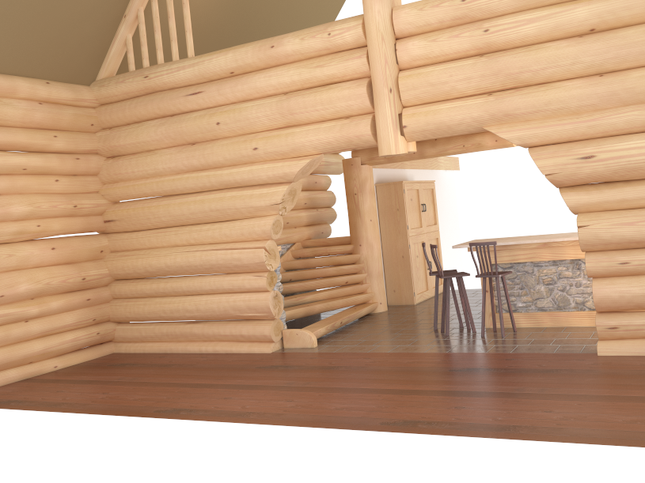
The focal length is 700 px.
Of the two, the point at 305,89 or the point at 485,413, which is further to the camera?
the point at 305,89

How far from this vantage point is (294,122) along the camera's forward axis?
982cm

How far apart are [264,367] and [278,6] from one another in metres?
8.01

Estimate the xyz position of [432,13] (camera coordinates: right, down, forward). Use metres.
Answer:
(1.37, -2.86, 8.68)

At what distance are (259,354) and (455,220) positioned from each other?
9.21 metres

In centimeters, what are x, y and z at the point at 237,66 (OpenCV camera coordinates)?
(-123, -254, 1018)

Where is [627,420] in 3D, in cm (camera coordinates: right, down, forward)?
(248, 146, 569)

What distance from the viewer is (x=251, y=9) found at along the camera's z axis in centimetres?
1349

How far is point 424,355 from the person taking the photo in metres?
8.94

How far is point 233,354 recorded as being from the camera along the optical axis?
1037cm

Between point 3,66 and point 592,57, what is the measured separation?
7938 millimetres

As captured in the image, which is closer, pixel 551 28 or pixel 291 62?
pixel 551 28

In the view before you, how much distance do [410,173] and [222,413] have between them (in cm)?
936

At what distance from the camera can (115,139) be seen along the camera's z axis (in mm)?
11302

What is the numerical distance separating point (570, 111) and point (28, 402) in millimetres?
7328

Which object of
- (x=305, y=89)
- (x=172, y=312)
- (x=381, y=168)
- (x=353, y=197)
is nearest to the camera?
(x=305, y=89)

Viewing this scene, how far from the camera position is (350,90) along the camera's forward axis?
365 inches

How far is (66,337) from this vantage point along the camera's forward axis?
10.8 meters

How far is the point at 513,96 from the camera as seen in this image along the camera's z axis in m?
8.28

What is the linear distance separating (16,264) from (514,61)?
7368 millimetres

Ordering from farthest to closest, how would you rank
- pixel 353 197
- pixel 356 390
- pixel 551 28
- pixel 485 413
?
pixel 353 197 → pixel 551 28 → pixel 356 390 → pixel 485 413

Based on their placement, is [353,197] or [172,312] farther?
[353,197]

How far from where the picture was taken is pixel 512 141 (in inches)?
329
